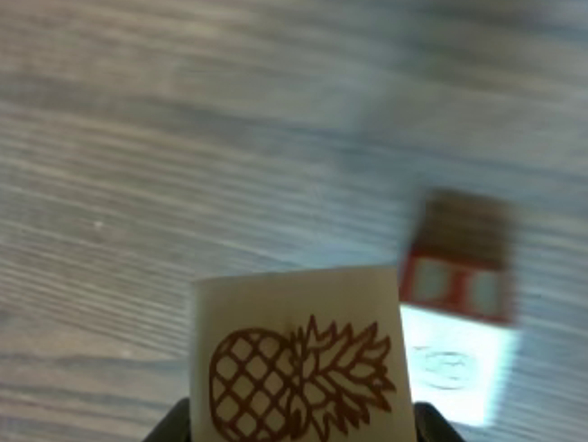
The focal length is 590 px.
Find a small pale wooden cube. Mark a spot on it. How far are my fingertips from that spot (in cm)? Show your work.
Where the fingertips would meet: pixel (303, 434), depth: about 9.5 cm
Small pale wooden cube: pixel (300, 385), depth: about 8.0 cm
Ahead = object depth - fingertip depth = 8.0 - 9.5 = -1.5 cm
Right of the fingertips: about 0.0 cm
Down from the fingertips: about -1.2 cm
Total distance = sqrt(ahead^2 + right^2 + down^2) = sqrt((-1.5)^2 + 0.0^2 + (-1.2)^2) = 1.9 cm
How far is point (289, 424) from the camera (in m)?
0.08
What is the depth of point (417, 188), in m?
0.16
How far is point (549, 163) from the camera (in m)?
0.14
